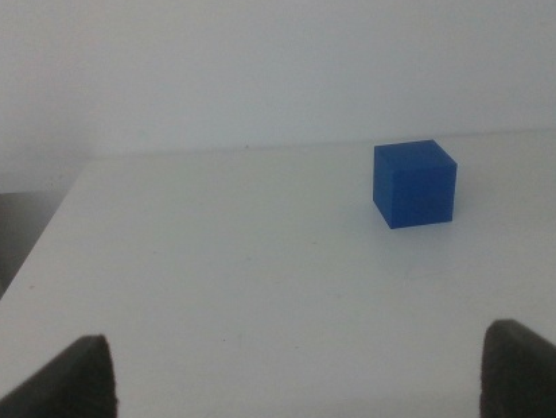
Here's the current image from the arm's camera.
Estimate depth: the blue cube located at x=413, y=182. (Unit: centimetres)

I'd estimate 46 cm.

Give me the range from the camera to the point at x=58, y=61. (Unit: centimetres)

Estimated at 58 cm.

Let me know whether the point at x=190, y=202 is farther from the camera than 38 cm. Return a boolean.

True

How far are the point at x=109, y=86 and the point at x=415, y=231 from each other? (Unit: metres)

approx 0.32 m

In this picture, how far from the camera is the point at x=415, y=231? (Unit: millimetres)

Maybe 472 mm.

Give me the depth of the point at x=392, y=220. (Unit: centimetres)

Maybe 48 cm.

